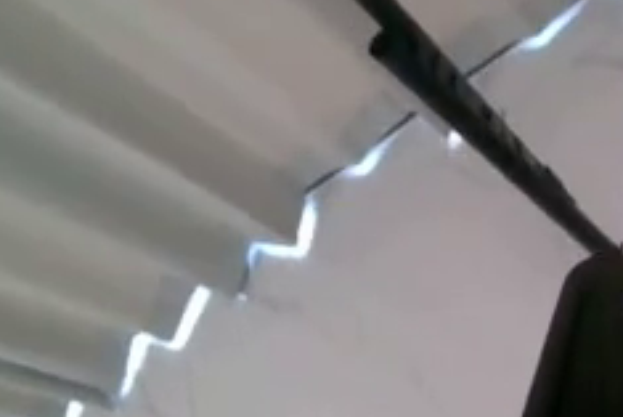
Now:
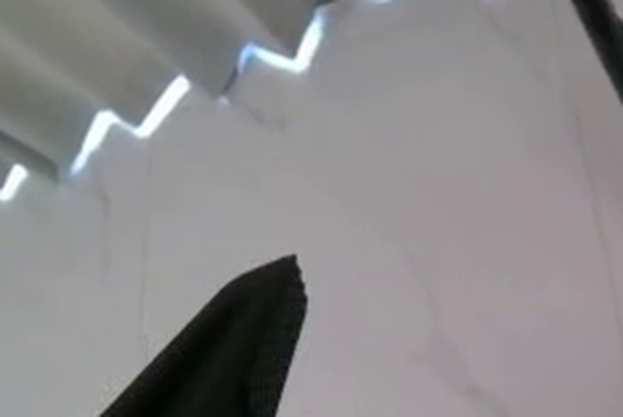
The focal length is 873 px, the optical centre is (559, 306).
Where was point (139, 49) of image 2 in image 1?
[154, 270]
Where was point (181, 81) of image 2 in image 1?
[201, 289]
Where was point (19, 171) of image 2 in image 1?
[75, 406]
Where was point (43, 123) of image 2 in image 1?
[85, 357]
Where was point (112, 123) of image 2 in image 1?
[148, 343]
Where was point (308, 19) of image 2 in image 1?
[301, 207]
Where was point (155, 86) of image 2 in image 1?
[178, 300]
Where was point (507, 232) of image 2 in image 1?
[517, 357]
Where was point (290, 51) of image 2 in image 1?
[290, 240]
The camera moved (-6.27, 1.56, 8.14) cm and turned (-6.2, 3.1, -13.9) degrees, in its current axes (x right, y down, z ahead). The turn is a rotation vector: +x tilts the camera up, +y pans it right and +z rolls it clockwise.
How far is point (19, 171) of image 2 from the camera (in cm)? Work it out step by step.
In image 1: (75, 406)
Lens distortion: small
Without the rotation = (75, 406) rotated by (6.2, -3.1, 13.9) degrees = (12, 185)
Disparity in y = 185 - 171 = 14 px
Pixels from centre = 185 - 306 = -121 px
Depth = (focal length · move down - pixels from centre · move ahead) / disparity = (873 · 1.56 - (-121) · 8.14) / 14 = (1361.88 - (-984.94)) / 14 = 2346.82 / 14 = 167.6 cm
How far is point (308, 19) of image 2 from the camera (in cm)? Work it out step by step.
In image 1: (301, 207)
Lens distortion: small
Without the rotation = (301, 207) rotated by (6.2, -3.1, 13.9) degrees = (287, 40)
Disparity in x = 287 - 308 = -21 px
Pixels from centre = 287 - 559 = -272 px
Depth = (focal length · move right - pixels from centre · move ahead) / disparity = (873 · (-6.27) - (-272) · 8.14) / (-21) = (-5473.71 - (-2214.08)) / (-21) = -3259.63 / (-21) = 155.2 cm
